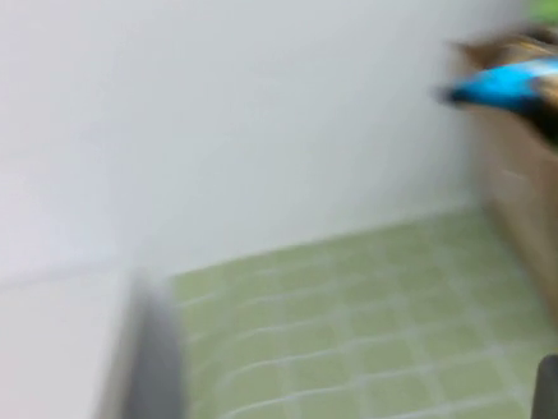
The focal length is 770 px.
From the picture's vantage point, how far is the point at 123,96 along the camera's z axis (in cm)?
61.1

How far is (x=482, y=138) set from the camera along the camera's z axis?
605 mm

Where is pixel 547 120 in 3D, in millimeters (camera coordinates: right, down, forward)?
(168, -56, 484)

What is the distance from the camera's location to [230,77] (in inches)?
23.92

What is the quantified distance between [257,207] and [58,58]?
0.676 ft

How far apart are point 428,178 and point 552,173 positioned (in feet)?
0.799

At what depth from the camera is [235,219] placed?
0.684 meters

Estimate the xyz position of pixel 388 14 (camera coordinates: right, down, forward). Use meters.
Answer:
(0.084, -0.148, 0.588)

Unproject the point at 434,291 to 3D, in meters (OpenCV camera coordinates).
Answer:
(0.122, 0.065, 0.602)

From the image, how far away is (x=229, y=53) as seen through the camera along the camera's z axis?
23.49 inches

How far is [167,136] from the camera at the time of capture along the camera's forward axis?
0.633 m

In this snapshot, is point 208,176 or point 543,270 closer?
point 543,270

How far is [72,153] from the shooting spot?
63.6 centimetres

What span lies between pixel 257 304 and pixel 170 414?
0.215 meters

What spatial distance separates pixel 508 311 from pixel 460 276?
0.187 feet

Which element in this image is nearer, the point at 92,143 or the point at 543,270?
the point at 543,270

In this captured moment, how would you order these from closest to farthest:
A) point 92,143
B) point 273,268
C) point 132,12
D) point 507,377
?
1. point 507,377
2. point 132,12
3. point 92,143
4. point 273,268

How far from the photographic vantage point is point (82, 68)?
59.5cm

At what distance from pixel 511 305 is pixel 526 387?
0.083m

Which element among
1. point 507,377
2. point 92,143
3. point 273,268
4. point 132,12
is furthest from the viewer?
point 273,268

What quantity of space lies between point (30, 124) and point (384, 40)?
0.944ft

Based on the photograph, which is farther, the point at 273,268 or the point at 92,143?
the point at 273,268

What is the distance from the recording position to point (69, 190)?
2.151ft
